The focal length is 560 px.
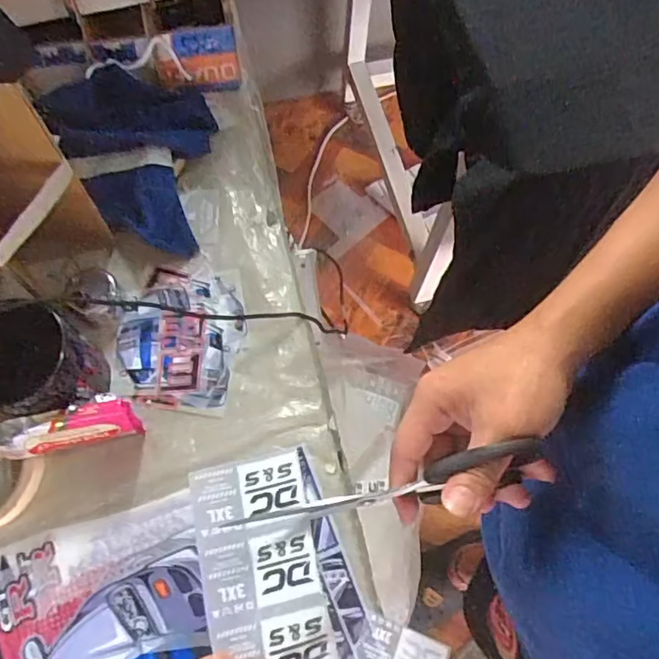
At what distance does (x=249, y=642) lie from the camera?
0.30 m

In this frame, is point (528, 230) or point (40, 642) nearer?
point (40, 642)

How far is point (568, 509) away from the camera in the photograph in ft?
1.14

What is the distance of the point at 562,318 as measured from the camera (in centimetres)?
31.3

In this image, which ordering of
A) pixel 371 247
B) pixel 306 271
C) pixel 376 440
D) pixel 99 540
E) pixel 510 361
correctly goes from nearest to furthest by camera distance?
pixel 510 361 < pixel 99 540 < pixel 306 271 < pixel 376 440 < pixel 371 247

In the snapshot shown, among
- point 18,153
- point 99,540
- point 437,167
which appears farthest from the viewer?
point 437,167

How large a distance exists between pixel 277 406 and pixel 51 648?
244 millimetres

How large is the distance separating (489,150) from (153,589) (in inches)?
17.40

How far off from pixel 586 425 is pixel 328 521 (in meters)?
0.21

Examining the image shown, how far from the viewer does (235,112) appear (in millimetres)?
587

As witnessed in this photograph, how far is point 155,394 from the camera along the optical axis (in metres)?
0.48

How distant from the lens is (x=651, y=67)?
450 mm

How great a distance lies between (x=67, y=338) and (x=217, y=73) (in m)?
0.32

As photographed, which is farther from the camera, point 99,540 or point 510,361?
point 99,540

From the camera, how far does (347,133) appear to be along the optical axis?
1520 millimetres

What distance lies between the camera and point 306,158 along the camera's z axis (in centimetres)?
150.9

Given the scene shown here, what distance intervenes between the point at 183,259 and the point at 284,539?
0.30 m

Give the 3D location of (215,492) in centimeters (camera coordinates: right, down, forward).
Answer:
(-6.8, 9.7, 33.3)

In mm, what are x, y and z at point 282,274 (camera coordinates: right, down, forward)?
(-44, -51, 523)

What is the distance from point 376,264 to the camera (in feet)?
4.60

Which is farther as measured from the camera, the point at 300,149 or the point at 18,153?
the point at 300,149

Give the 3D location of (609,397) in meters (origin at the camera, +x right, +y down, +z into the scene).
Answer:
(0.164, 0.040, 0.328)

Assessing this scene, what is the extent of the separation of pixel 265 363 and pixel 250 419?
0.05 meters
